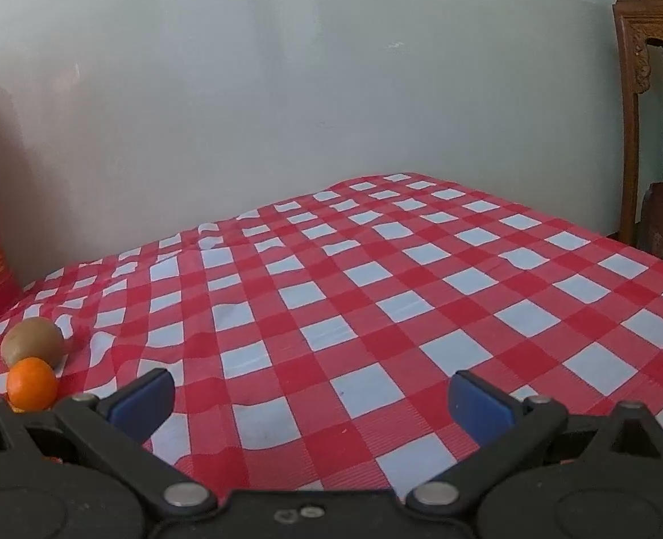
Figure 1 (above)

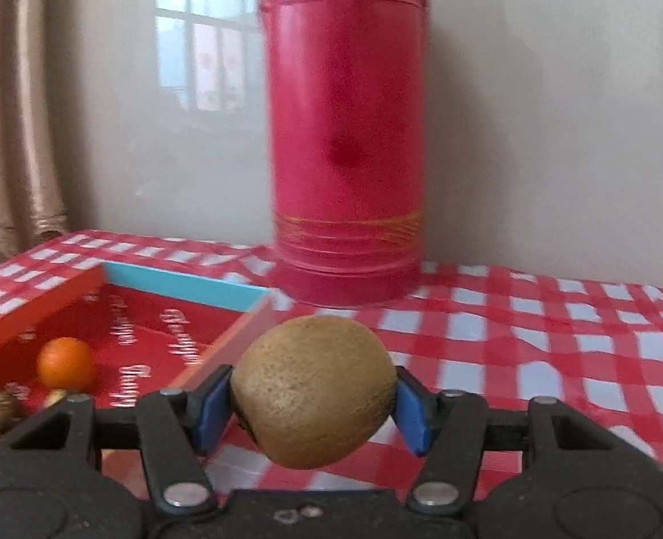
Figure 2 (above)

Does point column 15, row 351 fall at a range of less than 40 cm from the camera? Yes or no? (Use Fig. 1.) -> Yes.
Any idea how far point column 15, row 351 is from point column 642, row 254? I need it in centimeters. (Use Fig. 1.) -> ~49.7 cm.
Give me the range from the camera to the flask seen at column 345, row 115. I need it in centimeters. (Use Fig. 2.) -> ~29.8 cm.
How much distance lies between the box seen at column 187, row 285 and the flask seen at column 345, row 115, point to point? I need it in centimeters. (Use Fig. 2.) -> ~17.1 cm.
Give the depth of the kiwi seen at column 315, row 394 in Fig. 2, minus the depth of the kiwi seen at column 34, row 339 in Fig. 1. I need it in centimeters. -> -15.3 cm.
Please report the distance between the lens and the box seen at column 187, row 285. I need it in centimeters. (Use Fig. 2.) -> ~29.8 cm.
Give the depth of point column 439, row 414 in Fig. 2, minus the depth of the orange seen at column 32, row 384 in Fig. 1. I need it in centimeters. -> -12.7 cm.
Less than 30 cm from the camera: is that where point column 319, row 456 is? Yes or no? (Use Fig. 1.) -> Yes.
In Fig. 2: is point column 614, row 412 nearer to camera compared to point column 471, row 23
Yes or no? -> Yes.
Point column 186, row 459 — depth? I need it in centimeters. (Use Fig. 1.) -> ~17.4 cm.
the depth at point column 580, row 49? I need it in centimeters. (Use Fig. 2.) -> ~34.7 cm.
